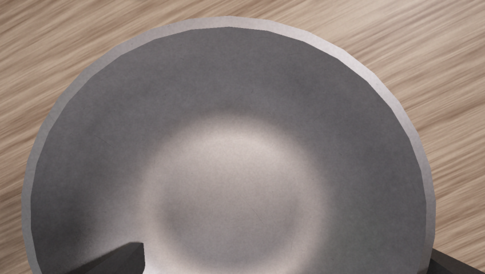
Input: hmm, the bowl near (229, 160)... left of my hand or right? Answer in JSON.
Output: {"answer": "left"}
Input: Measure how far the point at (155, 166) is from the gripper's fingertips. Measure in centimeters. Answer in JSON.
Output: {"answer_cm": 5.9}
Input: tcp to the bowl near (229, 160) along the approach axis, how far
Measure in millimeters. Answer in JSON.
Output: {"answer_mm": 7}
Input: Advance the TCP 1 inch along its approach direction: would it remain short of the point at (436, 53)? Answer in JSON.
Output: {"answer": false}
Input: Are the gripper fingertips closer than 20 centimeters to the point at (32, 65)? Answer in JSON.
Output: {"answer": true}
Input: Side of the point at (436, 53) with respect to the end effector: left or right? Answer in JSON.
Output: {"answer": "right"}
